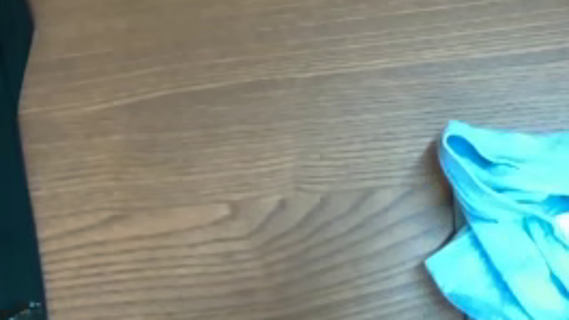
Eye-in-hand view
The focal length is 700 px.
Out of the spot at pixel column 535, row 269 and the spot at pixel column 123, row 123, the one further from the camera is the spot at pixel column 123, row 123.
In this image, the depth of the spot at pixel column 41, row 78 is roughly 0.563 m.
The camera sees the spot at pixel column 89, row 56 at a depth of 0.560 m.
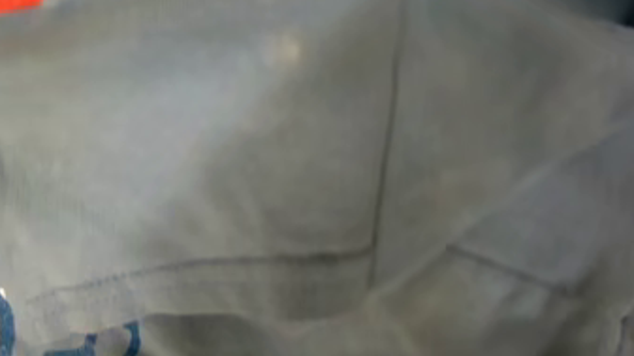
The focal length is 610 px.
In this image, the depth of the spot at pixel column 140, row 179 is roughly 0.185 m.
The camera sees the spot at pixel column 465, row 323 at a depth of 0.176 m.
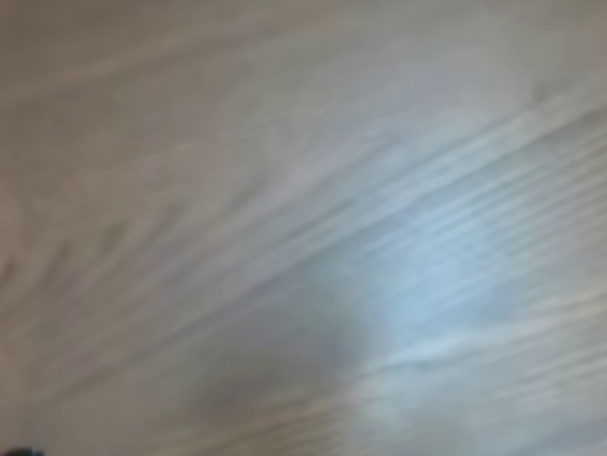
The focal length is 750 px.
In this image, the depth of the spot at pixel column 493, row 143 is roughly 0.431 m.
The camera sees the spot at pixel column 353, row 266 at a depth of 0.424 m.
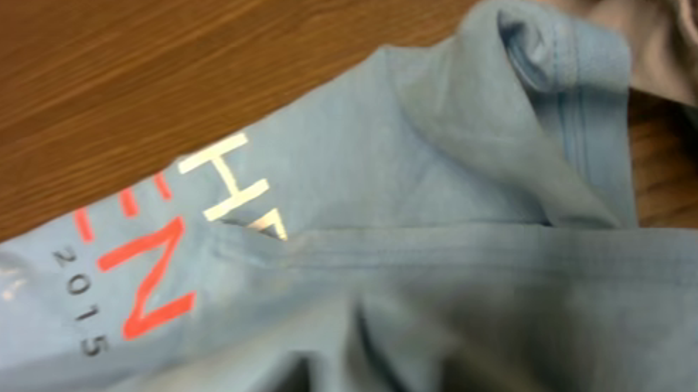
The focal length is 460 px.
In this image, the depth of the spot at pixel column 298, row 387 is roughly 0.081 m.
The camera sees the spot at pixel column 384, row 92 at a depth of 0.196 m.
